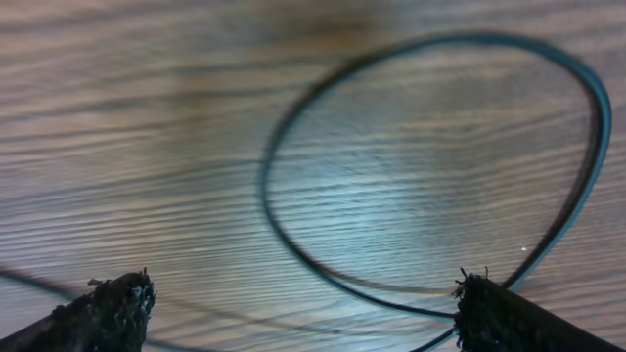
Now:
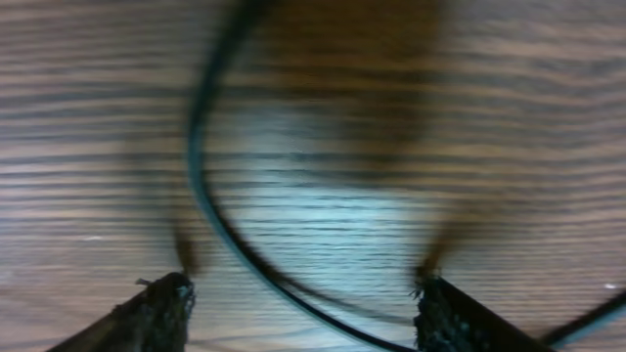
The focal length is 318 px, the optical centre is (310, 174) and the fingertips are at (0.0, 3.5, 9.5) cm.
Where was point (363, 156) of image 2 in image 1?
[356, 184]
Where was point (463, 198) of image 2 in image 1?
[417, 202]
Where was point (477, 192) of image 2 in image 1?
[425, 197]
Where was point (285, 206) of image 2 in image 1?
[314, 218]
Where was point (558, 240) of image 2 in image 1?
[480, 221]
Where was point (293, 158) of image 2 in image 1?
[317, 189]
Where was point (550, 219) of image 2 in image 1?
[471, 209]
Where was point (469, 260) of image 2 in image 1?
[431, 240]
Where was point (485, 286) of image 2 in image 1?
[446, 258]
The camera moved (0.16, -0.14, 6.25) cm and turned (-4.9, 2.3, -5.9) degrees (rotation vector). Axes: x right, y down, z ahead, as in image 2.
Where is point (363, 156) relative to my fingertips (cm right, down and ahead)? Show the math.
In image 1: (356, 184)
Lens distortion: small
With the camera's turn undone = (356, 184) rotated by (4.9, -2.3, 5.9) degrees = (343, 161)
Disparity in x = 343 - 363 = -20 px
Pixels from centre = 343 - 310 = 33 px
Depth = (focal length * move right - pixels from centre * move ahead) / disparity = (318 * 0.16 - 33 * 6.25) / (-20) = (50.88 - 206.25) / (-20) = -155.37 / (-20) = 7.8 cm
Right of the camera = (x - centre x) * depth / focal length = (363 - 310) * 7.8 / 318 = 1.3 cm
Down from the camera = (y - centre y) * depth / focal length = (156 - 174) * 7.8 / 318 = -0.4 cm
Offset = (right, down, depth) - fingertips = (1.3, -0.4, 7.8) - (0.0, 3.5, 9.5) = (1.3, -3.9, -1.7) cm
Between the fingers? no
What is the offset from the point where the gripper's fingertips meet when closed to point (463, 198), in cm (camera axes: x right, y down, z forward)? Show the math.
In image 1: (417, 202)
Lens distortion: small
With the camera's turn undone = (417, 202) rotated by (4.9, -2.3, 5.9) degrees = (400, 185)
Disparity in x = 400 - 463 = -63 px
Pixels from centre = 400 - 310 = 90 px
Depth = (focal length * move right - pixels from centre * move ahead) / disparity = (318 * 0.16 - 90 * 6.25) / (-63) = (50.88 - 562.5) / (-63) = -511.62 / (-63) = 8.1 cm
Right of the camera = (x - centre x) * depth / focal length = (463 - 310) * 8.1 / 318 = 3.9 cm
Down from the camera = (y - centre y) * depth / focal length = (198 - 174) * 8.1 / 318 = 0.6 cm
Offset = (right, down, depth) - fingertips = (3.9, 0.6, 8.1) - (0.0, 3.5, 9.5) = (3.9, -2.9, -1.4) cm
Between the fingers? no
